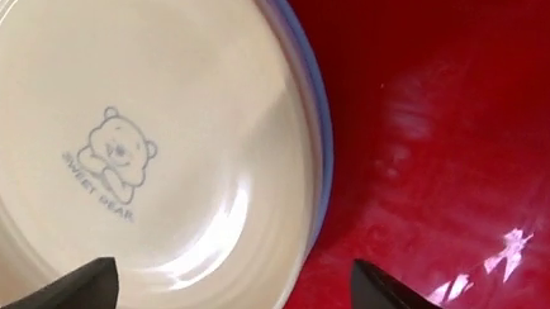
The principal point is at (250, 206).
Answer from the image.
What is the position of the small embossed bear expressed in the camera frame? Axes: x right, y down, z forward. Answer in centimeters.
(-6.0, -2.4, 22.4)
